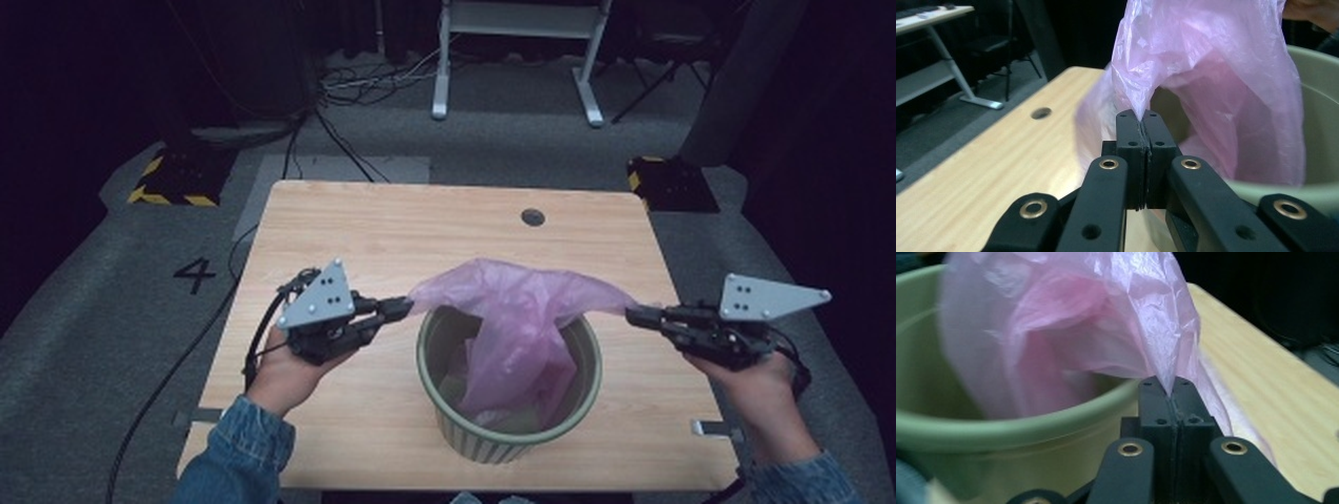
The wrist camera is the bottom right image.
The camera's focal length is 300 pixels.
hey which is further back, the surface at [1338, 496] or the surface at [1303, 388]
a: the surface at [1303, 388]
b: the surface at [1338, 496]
a
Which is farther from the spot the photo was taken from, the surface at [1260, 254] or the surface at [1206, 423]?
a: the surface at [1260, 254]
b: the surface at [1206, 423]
a
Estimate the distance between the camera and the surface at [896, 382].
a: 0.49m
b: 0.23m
b
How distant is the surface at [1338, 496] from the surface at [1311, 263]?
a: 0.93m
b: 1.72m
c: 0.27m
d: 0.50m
b
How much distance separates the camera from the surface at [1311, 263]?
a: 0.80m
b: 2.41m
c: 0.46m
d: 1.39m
d
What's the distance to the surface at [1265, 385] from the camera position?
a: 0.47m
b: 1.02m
a
